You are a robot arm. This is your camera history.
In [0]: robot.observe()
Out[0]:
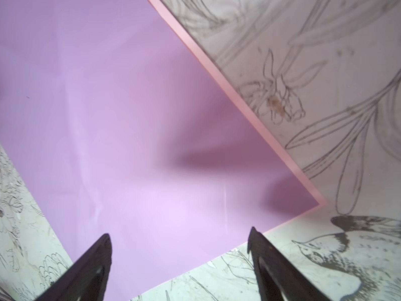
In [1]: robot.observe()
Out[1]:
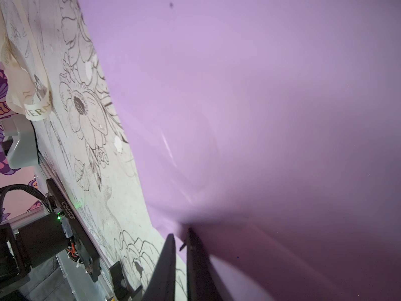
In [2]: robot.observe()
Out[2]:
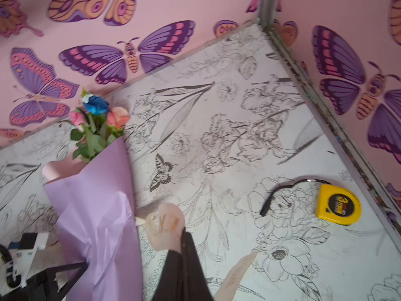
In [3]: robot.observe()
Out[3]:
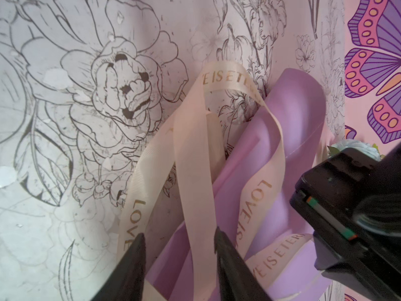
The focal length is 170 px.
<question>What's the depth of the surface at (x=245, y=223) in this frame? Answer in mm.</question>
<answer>The depth is 138 millimeters.</answer>
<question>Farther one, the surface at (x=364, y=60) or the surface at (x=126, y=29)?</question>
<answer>The surface at (x=364, y=60) lies farther out.</answer>
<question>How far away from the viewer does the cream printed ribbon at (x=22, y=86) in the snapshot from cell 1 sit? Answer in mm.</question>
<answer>219 millimeters or so.</answer>
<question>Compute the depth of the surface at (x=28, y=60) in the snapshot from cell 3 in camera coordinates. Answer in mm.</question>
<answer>Somewhere near 79 millimeters.</answer>
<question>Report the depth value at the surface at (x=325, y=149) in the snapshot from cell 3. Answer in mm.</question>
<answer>Its depth is about 343 millimeters.</answer>
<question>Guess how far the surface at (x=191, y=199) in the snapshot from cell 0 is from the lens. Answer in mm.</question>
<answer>The camera is 134 millimeters from the surface at (x=191, y=199) in the snapshot from cell 0.</answer>
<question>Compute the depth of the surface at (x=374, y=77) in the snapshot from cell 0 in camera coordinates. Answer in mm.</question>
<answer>90 millimeters.</answer>
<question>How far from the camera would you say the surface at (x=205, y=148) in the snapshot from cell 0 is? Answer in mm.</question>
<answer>It's 122 millimeters away.</answer>
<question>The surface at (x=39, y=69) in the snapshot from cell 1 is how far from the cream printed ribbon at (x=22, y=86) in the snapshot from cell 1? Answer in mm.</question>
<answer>Roughly 67 millimeters.</answer>
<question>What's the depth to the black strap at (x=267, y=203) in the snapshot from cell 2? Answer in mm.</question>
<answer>Somewhere near 353 millimeters.</answer>
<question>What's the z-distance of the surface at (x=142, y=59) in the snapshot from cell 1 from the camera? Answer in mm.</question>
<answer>It's 66 millimeters away.</answer>
